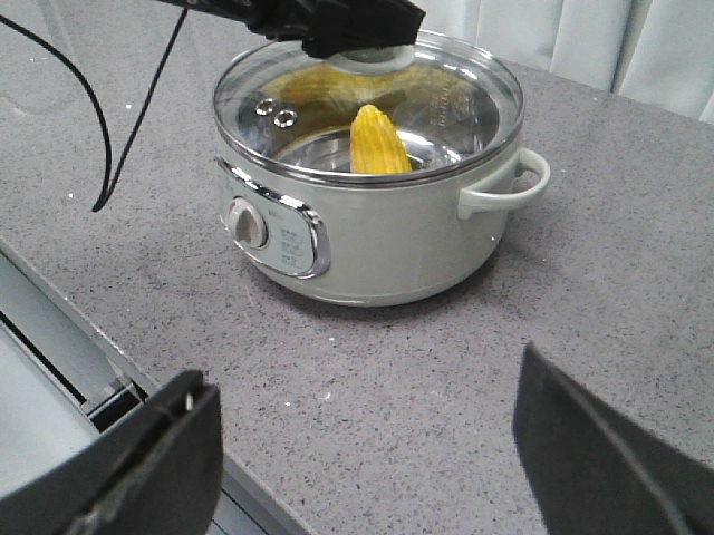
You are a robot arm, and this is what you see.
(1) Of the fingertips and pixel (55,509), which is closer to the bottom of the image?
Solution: pixel (55,509)
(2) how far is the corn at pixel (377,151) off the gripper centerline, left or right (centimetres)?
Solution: 1.4 to the right
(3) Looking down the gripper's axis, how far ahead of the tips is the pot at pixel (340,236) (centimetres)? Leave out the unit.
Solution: 25.2
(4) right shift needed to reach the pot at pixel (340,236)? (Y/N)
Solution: N
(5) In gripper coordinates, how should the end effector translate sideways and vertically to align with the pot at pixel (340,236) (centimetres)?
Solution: 1.4 to the left, then 4.7 down
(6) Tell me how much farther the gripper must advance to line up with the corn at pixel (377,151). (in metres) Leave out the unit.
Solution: 0.351
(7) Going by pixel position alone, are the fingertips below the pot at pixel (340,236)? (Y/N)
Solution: Y
